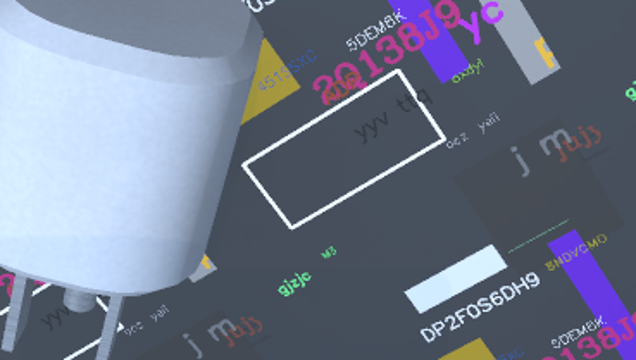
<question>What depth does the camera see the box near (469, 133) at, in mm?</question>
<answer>138 millimeters</answer>
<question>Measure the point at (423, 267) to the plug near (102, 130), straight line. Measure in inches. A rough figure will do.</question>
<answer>3 inches</answer>
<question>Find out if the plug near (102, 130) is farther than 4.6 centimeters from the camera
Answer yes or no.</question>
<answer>Yes</answer>
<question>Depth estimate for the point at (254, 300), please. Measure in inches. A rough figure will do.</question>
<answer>6 inches</answer>
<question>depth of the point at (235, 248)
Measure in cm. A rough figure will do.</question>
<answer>15 centimeters</answer>
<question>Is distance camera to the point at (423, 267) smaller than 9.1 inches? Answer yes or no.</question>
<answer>Yes</answer>
